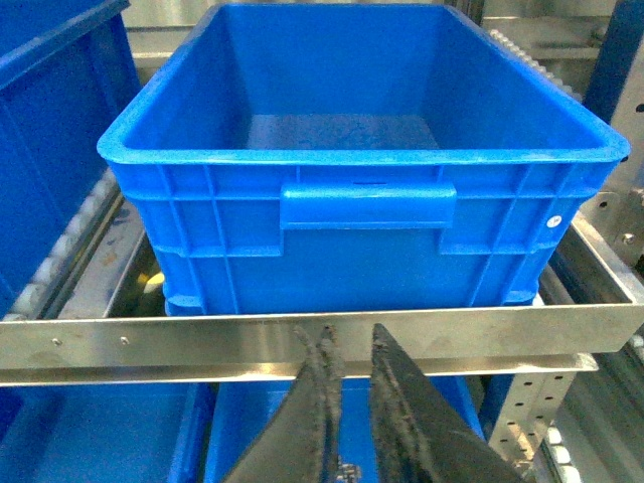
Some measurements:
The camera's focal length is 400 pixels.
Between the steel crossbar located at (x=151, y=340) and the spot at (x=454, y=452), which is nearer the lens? spot at (x=454, y=452)
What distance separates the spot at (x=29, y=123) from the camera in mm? 388
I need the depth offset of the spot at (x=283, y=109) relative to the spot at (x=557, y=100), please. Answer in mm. 349
